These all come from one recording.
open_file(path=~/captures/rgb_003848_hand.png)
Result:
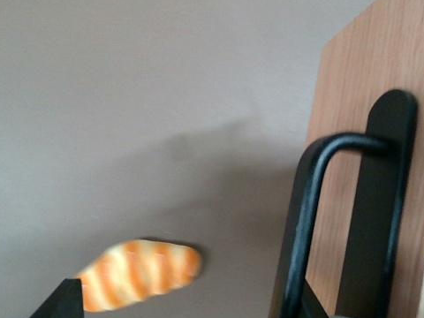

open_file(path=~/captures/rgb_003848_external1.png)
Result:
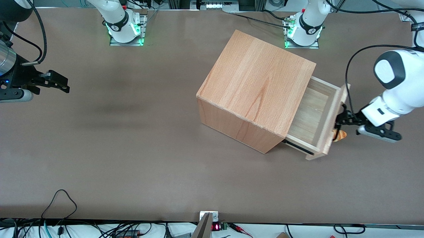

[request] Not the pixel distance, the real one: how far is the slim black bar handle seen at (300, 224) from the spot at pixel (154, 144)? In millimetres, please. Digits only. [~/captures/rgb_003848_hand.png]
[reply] 270
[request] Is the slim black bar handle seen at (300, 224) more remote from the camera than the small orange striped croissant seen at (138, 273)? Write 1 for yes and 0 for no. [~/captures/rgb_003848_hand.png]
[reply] 0
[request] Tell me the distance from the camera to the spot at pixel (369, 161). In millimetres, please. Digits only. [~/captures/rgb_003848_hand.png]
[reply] 158
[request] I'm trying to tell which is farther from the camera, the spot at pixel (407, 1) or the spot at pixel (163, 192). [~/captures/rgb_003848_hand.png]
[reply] spot at pixel (163, 192)
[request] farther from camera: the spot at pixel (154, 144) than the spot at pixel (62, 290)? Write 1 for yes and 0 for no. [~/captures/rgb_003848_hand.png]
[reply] 1
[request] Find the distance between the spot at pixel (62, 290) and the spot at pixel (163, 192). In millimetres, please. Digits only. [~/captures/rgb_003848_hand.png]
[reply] 239
